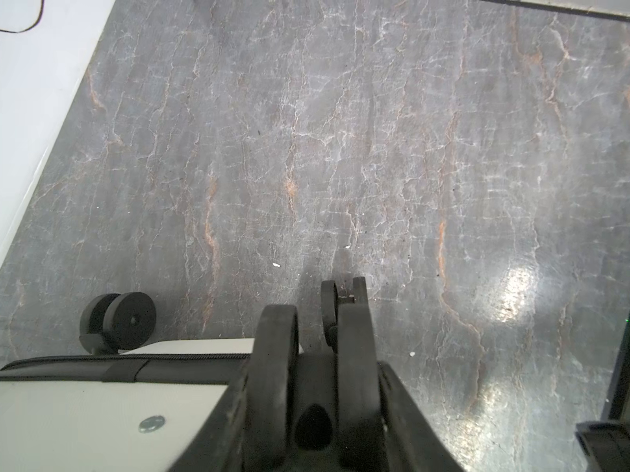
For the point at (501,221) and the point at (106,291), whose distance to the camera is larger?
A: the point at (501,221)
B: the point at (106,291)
B: the point at (106,291)
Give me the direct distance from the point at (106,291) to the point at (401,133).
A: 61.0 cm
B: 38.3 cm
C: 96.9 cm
B: 38.3 cm
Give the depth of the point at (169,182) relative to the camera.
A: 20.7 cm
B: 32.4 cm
B: 32.4 cm
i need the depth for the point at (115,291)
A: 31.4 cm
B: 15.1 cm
A: 31.4 cm
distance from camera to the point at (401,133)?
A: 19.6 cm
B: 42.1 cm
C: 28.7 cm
C: 28.7 cm
